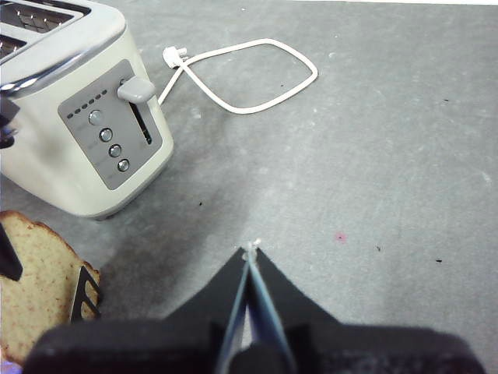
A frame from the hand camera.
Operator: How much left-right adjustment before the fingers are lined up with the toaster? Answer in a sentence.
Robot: For the fingers to line up with the toaster, the hand should shift 147 millimetres left.
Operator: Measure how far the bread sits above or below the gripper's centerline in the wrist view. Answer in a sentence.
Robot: For the arm to point straight at the bread, its up/down shift in the gripper's own frame is 87 millimetres down.
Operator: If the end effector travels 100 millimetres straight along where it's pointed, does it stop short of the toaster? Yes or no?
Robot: yes
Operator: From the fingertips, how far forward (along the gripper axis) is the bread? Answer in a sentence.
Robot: Looking down the gripper's axis, the fingertips are behind the bread by 78 millimetres.
